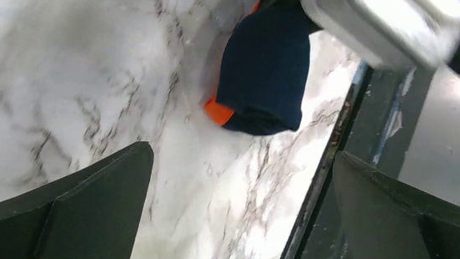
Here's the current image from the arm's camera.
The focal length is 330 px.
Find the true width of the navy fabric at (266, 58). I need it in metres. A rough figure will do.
0.06 metres

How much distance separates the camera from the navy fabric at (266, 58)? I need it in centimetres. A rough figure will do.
20 centimetres

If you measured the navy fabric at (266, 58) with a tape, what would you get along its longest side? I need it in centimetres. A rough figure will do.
9 centimetres

